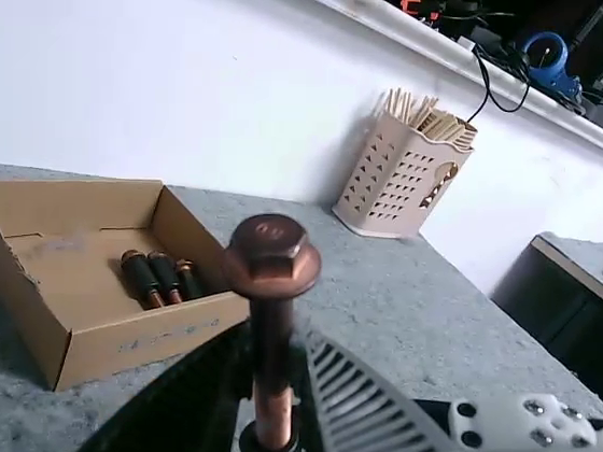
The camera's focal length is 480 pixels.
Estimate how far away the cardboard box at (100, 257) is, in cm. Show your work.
Real size ≈ 16.8 cm
Opposite edges: (4, 302), (192, 215)
Size in the image = √((192 − 4)² + (302 − 215)²) = 207 px
Depth = focal length × real size ÷ size in the image = 480 × 16.8 ÷ 207 = 39.0 cm
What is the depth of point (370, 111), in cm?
69.2
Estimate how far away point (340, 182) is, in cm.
74.2
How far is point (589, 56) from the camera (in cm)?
99.3
